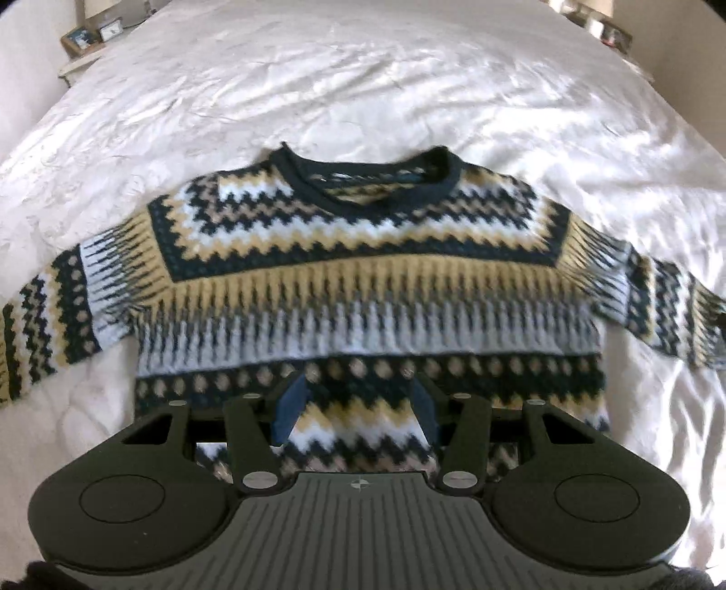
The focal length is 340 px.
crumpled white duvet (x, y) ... (363, 91)
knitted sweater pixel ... (363, 272)
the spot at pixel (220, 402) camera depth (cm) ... 20.9
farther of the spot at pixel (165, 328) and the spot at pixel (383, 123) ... spot at pixel (383, 123)
